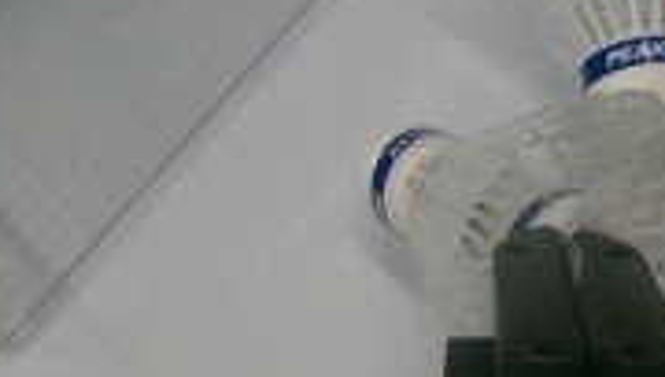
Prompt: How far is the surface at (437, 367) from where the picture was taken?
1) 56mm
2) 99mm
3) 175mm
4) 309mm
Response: 3

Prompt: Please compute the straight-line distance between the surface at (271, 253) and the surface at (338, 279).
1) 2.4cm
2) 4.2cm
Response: 1

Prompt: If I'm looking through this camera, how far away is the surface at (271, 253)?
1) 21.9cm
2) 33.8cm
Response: 1

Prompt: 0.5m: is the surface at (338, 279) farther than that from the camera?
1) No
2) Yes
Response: 1

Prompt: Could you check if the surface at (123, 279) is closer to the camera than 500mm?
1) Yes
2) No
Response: 1

